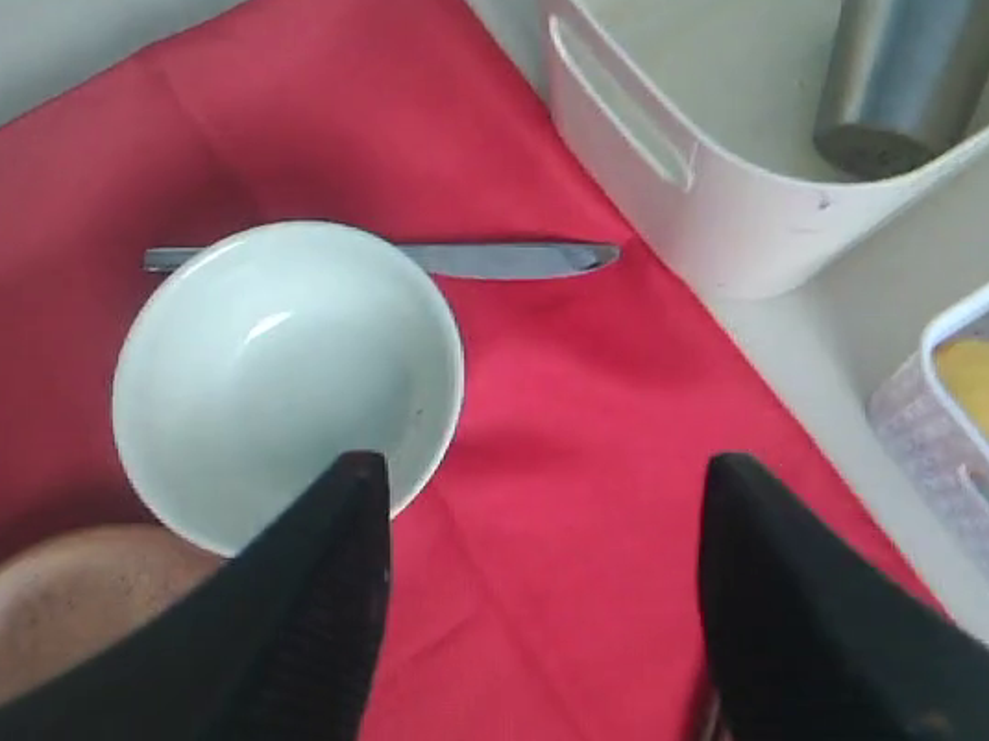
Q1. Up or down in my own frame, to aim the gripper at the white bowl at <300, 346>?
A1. down

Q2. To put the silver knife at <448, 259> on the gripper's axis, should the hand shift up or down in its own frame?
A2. down

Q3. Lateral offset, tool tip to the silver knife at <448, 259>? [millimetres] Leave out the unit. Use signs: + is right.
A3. -40

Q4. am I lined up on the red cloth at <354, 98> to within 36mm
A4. No.

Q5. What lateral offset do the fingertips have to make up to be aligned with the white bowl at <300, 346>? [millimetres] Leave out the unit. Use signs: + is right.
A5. -100

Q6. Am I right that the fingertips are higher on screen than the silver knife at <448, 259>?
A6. No.

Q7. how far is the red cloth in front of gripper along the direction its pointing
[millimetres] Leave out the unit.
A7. 328

